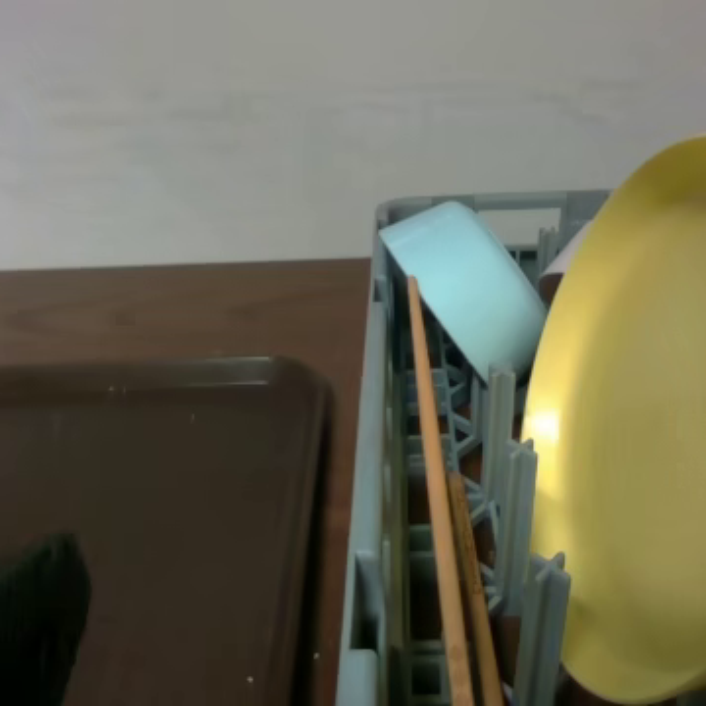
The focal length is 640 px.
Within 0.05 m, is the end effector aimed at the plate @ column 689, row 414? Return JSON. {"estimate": false}
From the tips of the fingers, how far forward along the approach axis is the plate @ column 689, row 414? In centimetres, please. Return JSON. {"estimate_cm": 12.0}
